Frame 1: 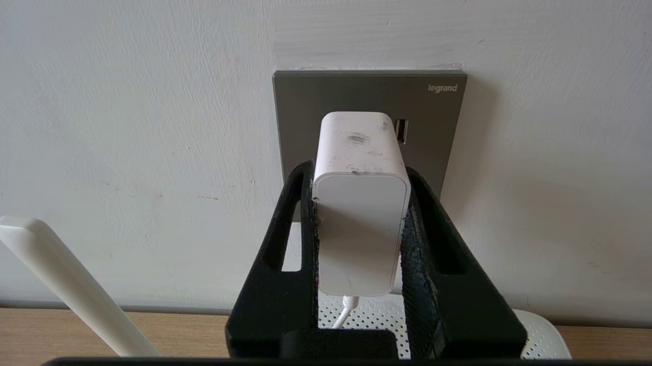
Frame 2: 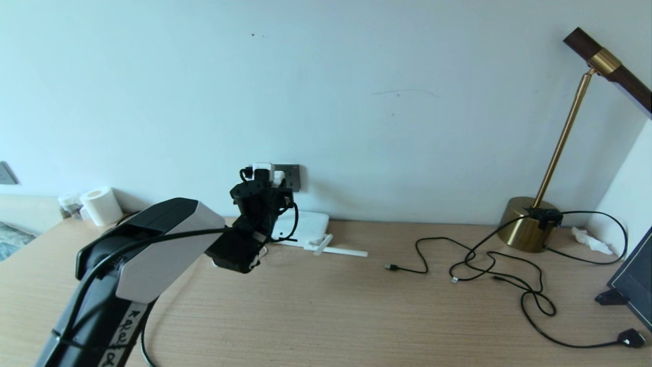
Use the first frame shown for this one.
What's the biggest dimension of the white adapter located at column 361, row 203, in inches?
Roughly 2.9in.
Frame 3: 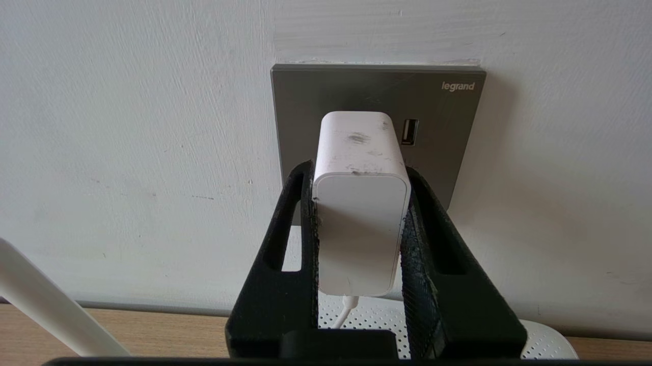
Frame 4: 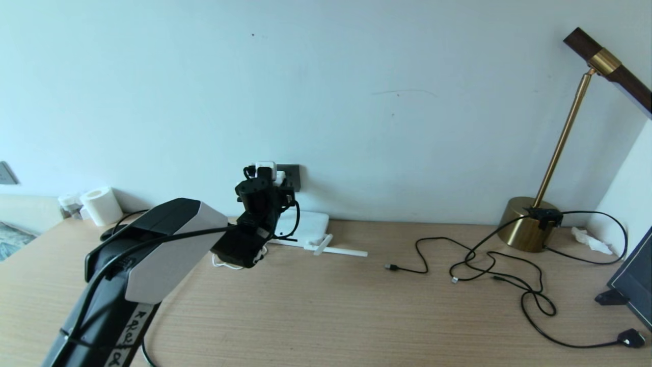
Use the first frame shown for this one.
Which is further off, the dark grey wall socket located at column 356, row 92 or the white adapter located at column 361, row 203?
That's the dark grey wall socket.
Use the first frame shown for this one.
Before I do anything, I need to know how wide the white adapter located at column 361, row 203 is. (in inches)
Maybe 1.1in.
